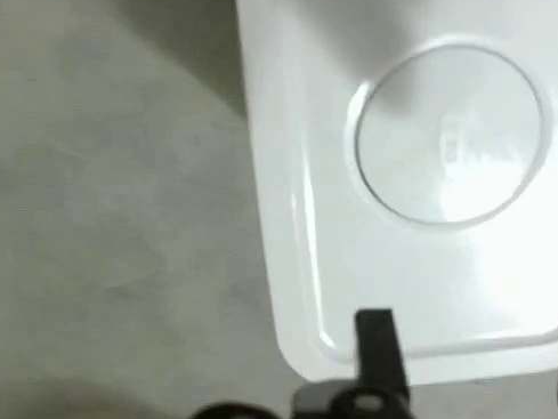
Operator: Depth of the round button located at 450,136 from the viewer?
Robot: 22.6 centimetres
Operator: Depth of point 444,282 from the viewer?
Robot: 24.6 centimetres
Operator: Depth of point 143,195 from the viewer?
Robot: 41.2 centimetres
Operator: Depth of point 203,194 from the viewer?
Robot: 41.2 centimetres
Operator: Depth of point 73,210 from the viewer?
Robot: 41.5 centimetres
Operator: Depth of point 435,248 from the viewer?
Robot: 24.1 centimetres
